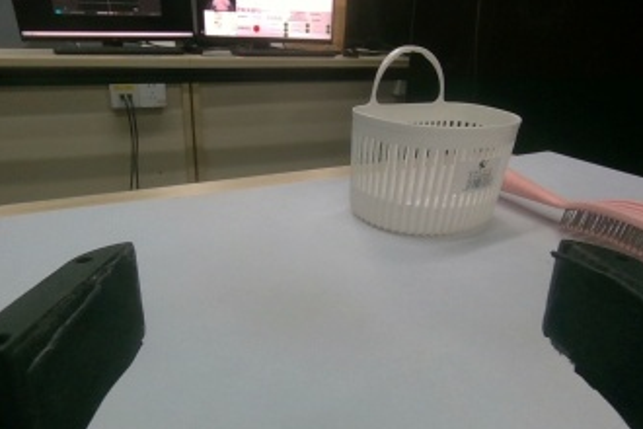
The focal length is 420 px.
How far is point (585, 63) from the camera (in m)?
1.040
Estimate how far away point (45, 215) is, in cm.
39.2
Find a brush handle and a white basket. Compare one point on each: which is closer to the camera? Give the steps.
Brush handle: pixel (519, 186), depth ≈ 44.4 cm
White basket: pixel (429, 147), depth ≈ 34.0 cm
Depths: 34.0 < 44.4
Closer: white basket
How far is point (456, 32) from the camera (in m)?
1.424
